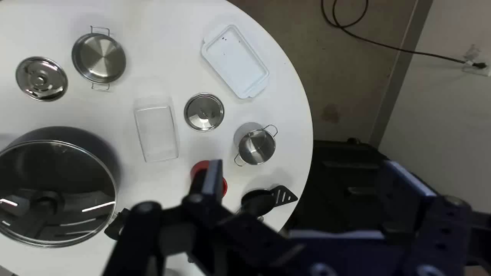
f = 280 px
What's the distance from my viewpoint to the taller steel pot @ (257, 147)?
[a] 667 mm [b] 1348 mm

a

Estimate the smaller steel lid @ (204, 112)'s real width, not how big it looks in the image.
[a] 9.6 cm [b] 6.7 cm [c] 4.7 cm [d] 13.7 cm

a

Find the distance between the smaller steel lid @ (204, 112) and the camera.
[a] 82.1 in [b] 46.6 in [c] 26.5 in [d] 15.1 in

c

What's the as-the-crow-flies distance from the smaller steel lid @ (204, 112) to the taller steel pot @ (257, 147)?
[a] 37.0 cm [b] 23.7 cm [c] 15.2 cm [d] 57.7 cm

c

